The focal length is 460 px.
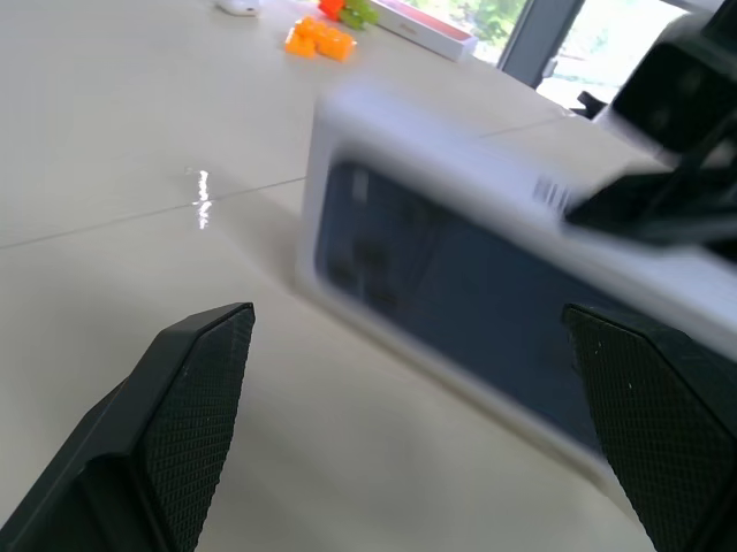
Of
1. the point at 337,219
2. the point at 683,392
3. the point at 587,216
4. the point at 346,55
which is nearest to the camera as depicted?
the point at 683,392

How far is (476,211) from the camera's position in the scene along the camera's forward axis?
0.16m

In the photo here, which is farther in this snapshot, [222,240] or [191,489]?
[222,240]

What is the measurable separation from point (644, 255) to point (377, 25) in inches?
26.26

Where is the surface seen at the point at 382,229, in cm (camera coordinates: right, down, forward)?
(0.6, -2.0, 18.4)

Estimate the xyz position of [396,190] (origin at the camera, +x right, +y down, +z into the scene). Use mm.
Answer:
(11, -33, 171)

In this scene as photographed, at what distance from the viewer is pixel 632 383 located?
0.08 m

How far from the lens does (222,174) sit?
0.938 ft

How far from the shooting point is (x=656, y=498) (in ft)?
0.23

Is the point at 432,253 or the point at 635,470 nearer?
the point at 635,470

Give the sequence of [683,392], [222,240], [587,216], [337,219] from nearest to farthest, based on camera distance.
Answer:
1. [683,392]
2. [587,216]
3. [337,219]
4. [222,240]

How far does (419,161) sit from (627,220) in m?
0.07

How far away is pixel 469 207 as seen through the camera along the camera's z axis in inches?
6.24

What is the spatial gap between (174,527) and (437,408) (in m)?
0.15

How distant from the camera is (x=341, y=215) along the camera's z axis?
0.629 feet

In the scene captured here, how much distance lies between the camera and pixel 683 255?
0.14 m

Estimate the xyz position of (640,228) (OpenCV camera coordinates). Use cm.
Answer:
(8.3, -1.5, 13.6)

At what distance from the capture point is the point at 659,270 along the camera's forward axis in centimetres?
14.1

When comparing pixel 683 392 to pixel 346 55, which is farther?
pixel 346 55

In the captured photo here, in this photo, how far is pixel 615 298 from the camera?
14.6 cm

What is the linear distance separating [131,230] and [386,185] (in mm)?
140
